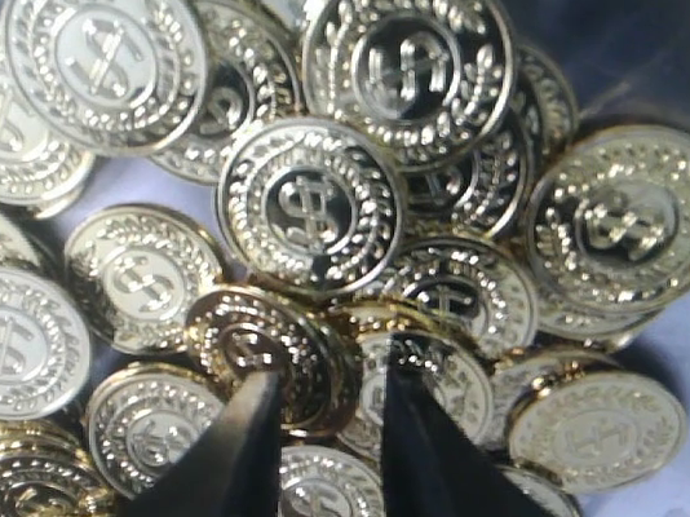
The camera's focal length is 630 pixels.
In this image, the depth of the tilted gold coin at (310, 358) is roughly 0.123m.
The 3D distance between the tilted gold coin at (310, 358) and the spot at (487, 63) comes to 0.062m.
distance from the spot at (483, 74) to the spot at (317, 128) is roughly 0.028m
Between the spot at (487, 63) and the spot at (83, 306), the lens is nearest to the spot at (487, 63).
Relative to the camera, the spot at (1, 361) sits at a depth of 0.129m.
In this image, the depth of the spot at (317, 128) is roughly 0.108m.
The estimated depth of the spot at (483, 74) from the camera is 0.102m.
